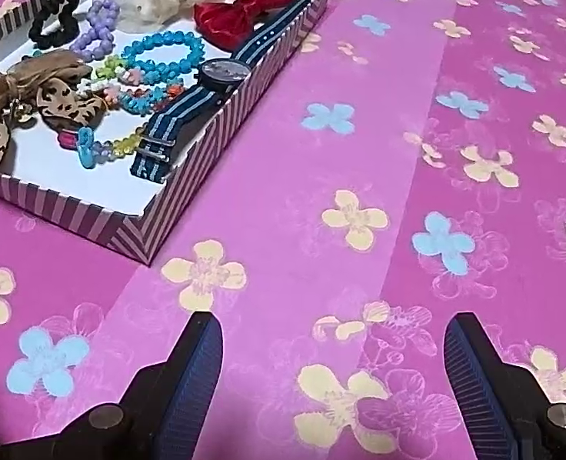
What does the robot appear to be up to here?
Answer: It seems to be picking up or sorting small accessories, though its gripper isn't holding anything yet.
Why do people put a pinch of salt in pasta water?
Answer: Salt seasons the pasta as it cooks, so it tastes less bland.
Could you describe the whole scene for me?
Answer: A shallow box with striped sides sits at the upper left, holding beaded bracelets, hair accessories and a watch with a striped strap. It rests on a pink cover printed with pale yellow and light blue flowers. Two dark gripper fingers reach in from the bottom of the view, with nothing between them.
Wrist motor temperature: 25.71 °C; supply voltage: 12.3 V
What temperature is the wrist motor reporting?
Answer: The wrist motor is reporting 25.71 °C.
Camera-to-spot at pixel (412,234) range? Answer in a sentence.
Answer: The camera is separated from the spot at pixel (412,234) by 0.260 metres.
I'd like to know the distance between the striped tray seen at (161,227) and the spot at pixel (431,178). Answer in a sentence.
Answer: Between the striped tray seen at (161,227) and the spot at pixel (431,178), the distance is 0.170 metres.
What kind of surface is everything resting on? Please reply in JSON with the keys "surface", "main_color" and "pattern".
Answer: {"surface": "fabric cover or sheet", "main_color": "pink", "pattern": "flowers"}
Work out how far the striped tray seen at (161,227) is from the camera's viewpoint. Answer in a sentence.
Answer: The camera depth at the striped tray seen at (161,227) is 0.224 metres.
